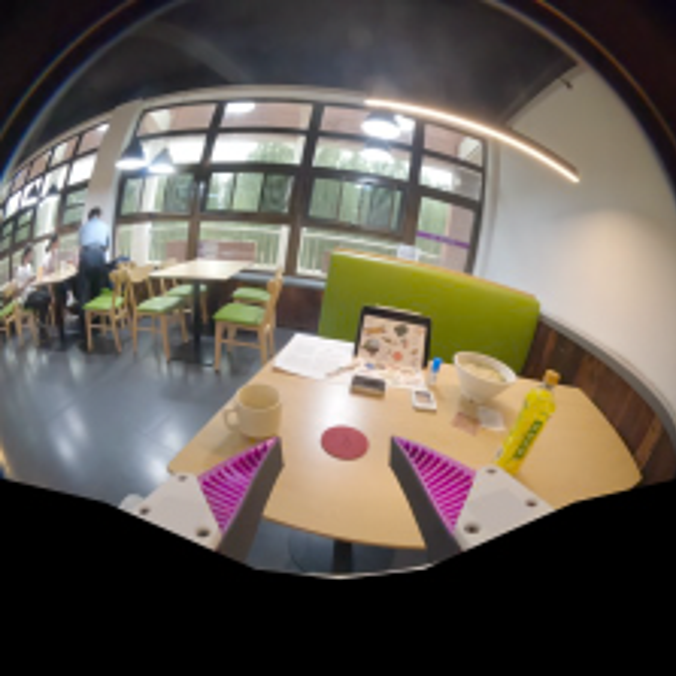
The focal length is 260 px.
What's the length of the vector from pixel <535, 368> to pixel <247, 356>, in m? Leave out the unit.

2.34

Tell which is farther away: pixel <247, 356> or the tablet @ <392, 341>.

pixel <247, 356>

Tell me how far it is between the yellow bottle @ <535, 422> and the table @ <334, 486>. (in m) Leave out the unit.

0.36

